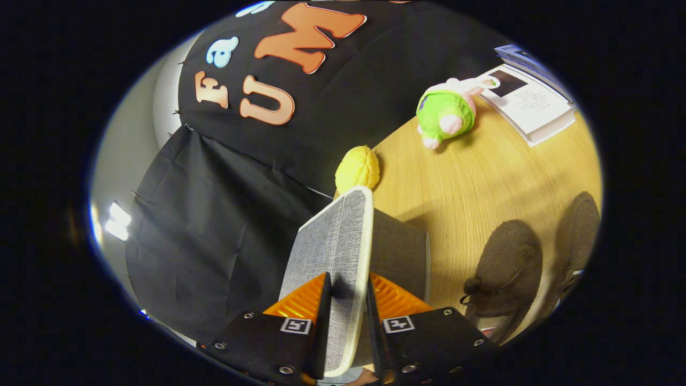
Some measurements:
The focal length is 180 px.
The point at <335, 241> to point <200, 206>, how far? roughly 1.039 metres
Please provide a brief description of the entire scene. A gripper with orange fingers is positioned at a grey fabric box on a light wooden surface. A yellow object, a green and pink soft toy, books and a pair of dark shoes are nearby. Black cloth decorated with large colourful letters hangs in the background.
Tell me how far it is between point <395, 313> and the box at <402, 252>. roughly 0.145 metres
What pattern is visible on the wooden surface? The wooden surface shows a fine, streaked grain.
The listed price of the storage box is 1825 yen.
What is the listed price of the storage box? 1825 yen
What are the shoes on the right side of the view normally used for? They are normally worn to cover and protect the feet.
